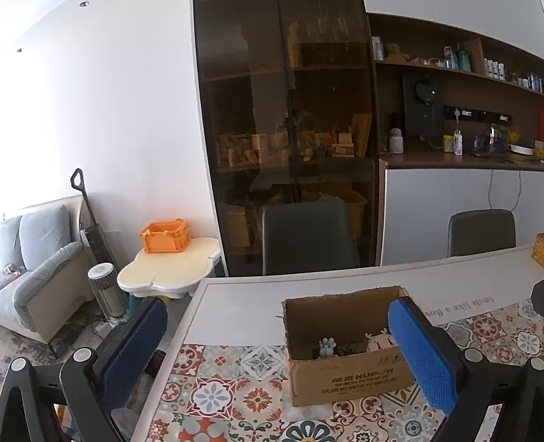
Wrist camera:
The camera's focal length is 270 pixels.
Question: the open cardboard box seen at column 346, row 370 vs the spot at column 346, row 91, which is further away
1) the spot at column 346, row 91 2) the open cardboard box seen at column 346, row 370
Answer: 1)

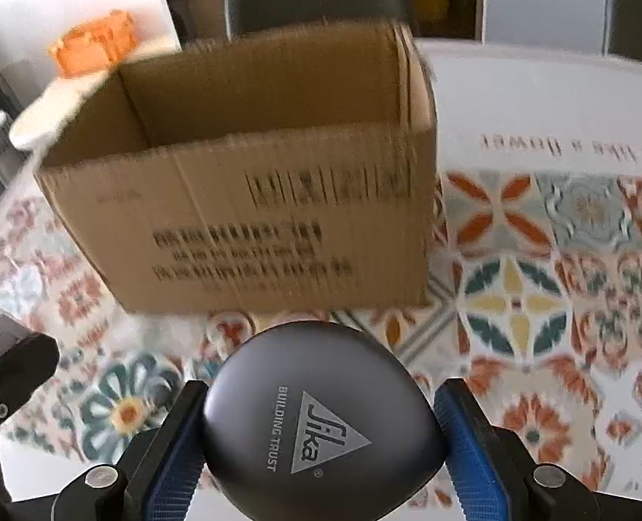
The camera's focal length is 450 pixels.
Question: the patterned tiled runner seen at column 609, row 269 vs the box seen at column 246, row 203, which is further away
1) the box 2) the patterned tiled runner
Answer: 2)

